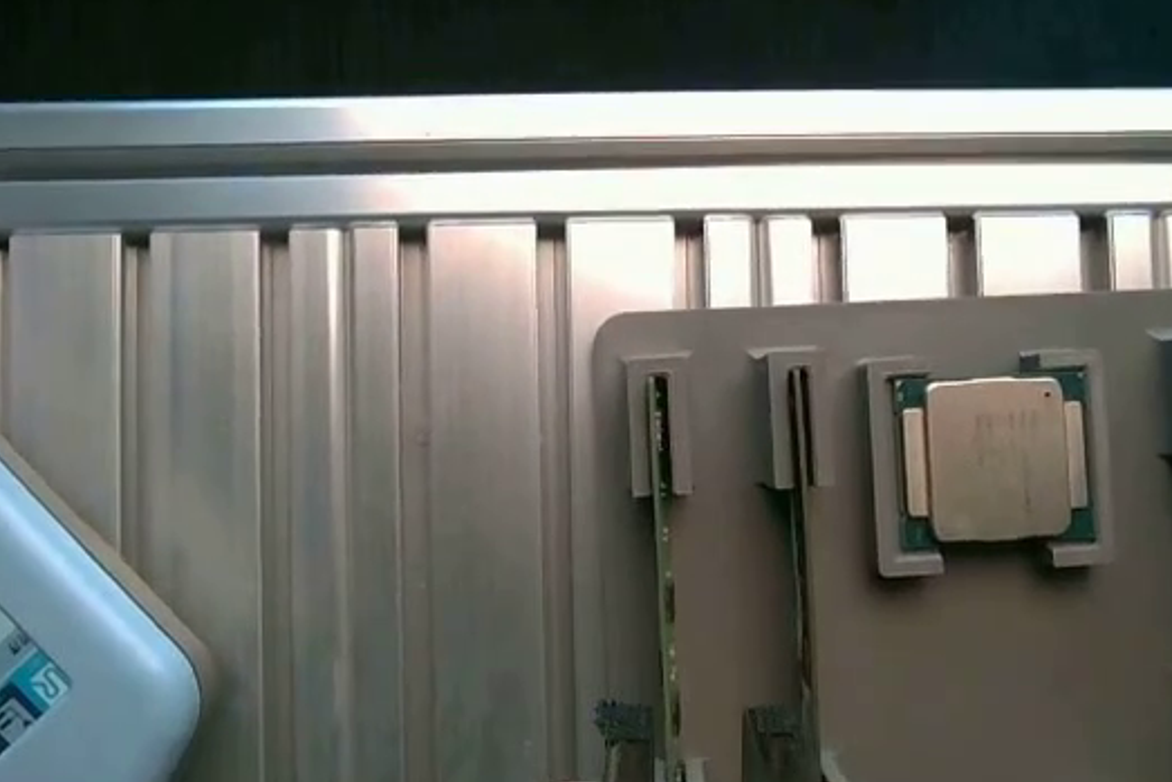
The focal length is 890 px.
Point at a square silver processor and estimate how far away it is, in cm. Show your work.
Location: (1000, 487)
Opposite edges: (992, 380), (1002, 539)
Size in the image = sqrt((1002 - 992)^2 + (539 - 380)^2) = 159 px
Physical size: about 4.2 cm
Distance = focal length * physical size / size in the image = 890 * 4.2 / 159 = 23.5 cm
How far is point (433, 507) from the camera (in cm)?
25.2
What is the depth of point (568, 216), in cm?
25.7
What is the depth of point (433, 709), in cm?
24.8
